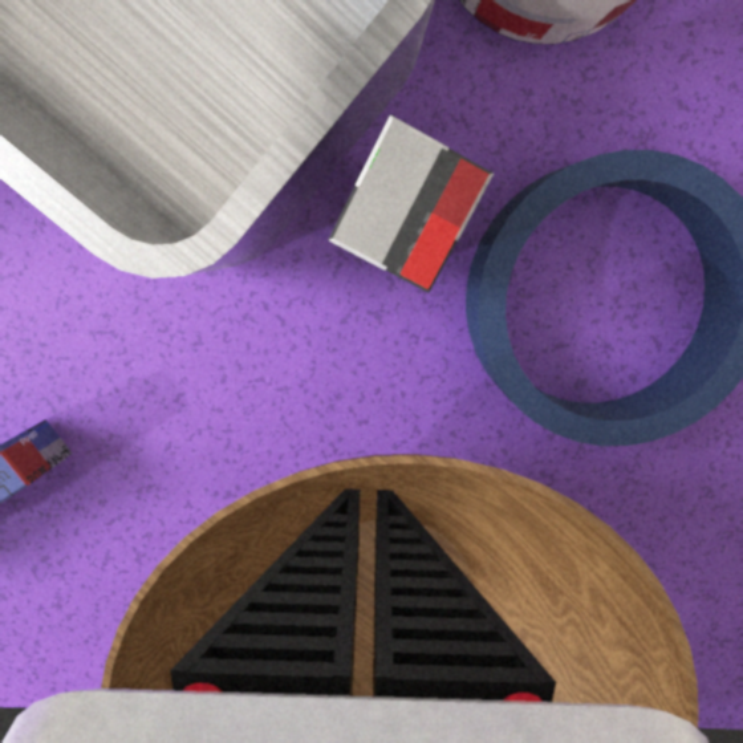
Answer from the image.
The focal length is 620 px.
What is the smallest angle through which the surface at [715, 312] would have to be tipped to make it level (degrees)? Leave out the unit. 90
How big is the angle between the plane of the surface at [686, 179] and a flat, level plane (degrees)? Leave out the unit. 0
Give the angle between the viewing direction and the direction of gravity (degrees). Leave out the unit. 12
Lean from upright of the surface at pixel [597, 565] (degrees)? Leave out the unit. 30
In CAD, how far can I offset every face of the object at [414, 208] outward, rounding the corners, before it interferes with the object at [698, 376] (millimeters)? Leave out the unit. 18
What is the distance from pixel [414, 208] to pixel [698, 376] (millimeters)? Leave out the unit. 129
